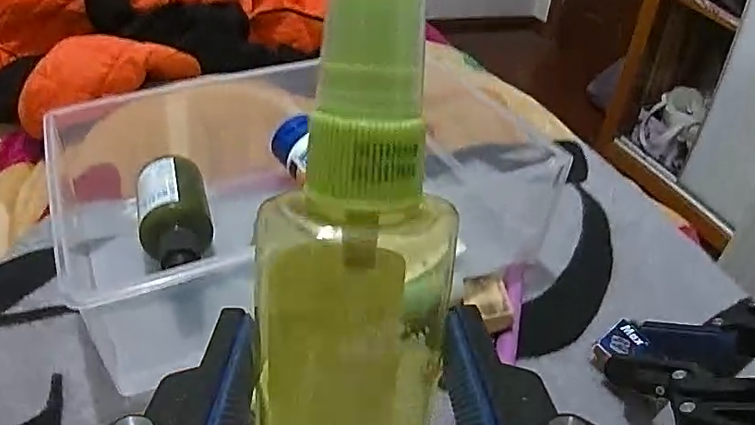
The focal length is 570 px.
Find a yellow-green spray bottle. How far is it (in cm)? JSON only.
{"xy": [353, 369], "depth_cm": 10.2}
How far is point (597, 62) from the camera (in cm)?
231.9
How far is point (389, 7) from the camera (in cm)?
9.6
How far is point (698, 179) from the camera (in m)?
1.395
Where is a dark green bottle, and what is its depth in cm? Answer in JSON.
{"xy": [173, 216], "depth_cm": 28.6}
